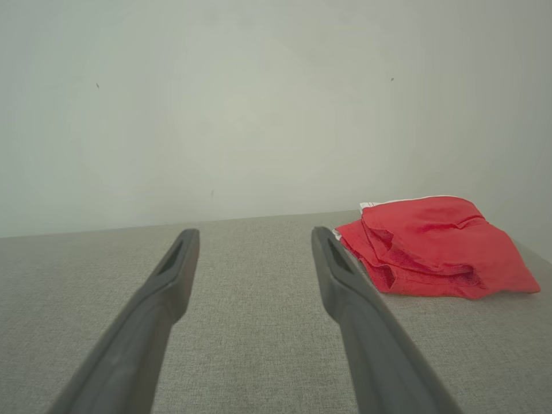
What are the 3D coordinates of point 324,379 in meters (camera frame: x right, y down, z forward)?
(0.037, 0.132, 0.207)

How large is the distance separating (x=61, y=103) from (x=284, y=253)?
56.6 cm

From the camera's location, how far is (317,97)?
57.4 cm

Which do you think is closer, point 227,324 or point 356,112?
point 227,324

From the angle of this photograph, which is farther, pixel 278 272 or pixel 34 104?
pixel 34 104

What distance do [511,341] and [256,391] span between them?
213mm

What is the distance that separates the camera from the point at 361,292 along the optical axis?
0.080 metres

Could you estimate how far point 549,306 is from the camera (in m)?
0.257

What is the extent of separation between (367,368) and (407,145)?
62.3 centimetres

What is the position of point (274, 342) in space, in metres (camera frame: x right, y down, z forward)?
(-0.001, 0.119, 0.239)

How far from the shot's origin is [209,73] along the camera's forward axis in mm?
556

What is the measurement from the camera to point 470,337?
231 millimetres

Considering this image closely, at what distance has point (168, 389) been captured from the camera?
0.205m

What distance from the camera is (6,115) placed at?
1.881 feet

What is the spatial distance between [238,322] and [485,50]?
658 mm

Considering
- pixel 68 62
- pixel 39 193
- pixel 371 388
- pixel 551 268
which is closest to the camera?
pixel 371 388

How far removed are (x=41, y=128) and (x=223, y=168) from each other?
1.296ft

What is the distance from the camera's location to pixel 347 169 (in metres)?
0.624

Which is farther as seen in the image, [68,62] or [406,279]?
[68,62]

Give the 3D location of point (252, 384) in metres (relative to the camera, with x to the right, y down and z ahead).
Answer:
(-0.018, 0.138, 0.207)

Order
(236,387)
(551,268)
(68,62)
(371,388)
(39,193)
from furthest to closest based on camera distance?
(39,193), (68,62), (551,268), (236,387), (371,388)

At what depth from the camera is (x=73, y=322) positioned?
0.270 meters

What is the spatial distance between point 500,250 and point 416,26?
0.454 m
